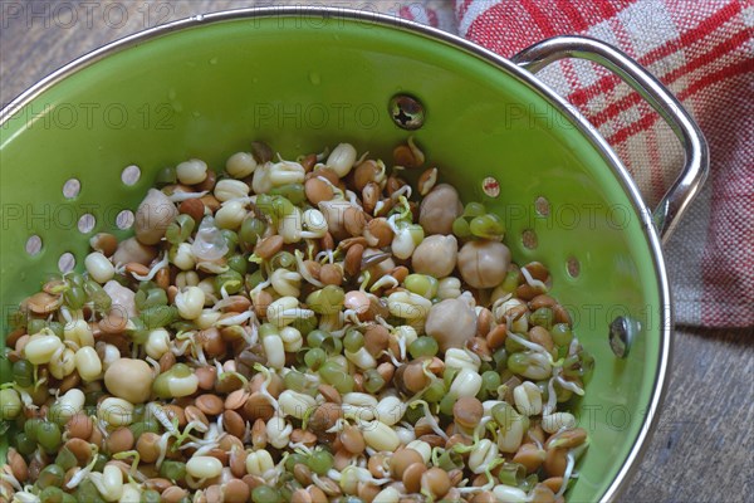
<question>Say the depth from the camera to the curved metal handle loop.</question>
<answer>448 millimetres.</answer>
